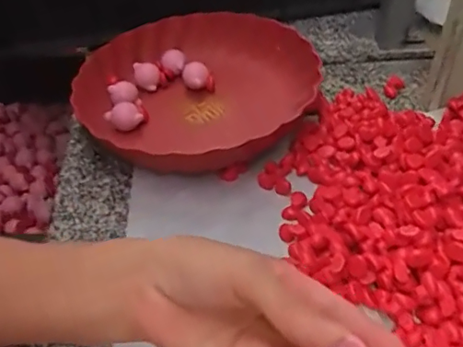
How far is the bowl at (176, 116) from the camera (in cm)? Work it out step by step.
Edges: (70, 100), (320, 85)
Actual span ≈ 25.8 cm
Apparent span = √((320 - 70)² + (100 - 85)²) = 250 px
Focal length ≈ 520 px
Depth = focal length × actual span / apparent span = 520 × 25.8 / 250 = 53.7 cm
